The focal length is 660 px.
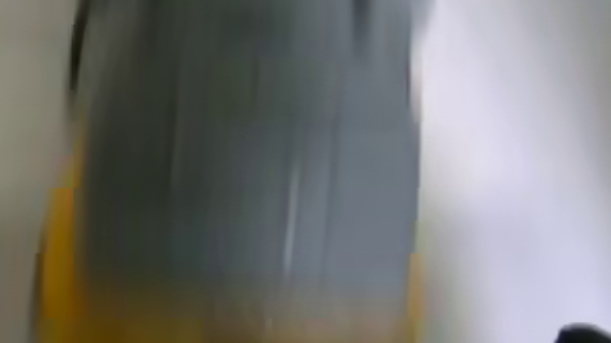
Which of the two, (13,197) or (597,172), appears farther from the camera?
(597,172)

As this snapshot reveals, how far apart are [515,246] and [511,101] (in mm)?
34

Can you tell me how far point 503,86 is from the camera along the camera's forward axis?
0.162m

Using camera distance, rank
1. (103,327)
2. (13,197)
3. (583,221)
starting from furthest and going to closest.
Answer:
(583,221), (13,197), (103,327)

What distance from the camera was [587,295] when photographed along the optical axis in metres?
0.150

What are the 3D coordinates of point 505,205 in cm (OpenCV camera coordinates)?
(4.2, 0.7, 15.3)

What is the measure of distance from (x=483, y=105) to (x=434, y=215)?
2.9 centimetres

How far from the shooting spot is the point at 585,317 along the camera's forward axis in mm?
148

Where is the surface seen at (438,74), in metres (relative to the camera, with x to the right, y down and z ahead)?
(0.030, -0.022, 0.160)

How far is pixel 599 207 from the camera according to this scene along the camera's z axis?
0.514 feet

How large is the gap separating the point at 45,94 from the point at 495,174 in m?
0.101

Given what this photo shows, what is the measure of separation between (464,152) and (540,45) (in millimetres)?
34

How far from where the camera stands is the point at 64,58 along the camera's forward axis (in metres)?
0.144

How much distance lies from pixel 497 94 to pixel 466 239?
0.117 feet

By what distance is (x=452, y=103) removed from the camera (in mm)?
158

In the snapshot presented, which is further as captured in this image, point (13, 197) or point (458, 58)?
point (458, 58)

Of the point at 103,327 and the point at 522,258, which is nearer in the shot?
the point at 103,327

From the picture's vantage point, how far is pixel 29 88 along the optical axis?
0.140 m

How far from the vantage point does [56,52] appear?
144mm

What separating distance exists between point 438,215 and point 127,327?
0.272 ft

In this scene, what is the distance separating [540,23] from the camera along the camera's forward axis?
169 millimetres

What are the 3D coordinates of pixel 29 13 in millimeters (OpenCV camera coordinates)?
(-64, -37, 146)

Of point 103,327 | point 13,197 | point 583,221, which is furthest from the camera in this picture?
point 583,221
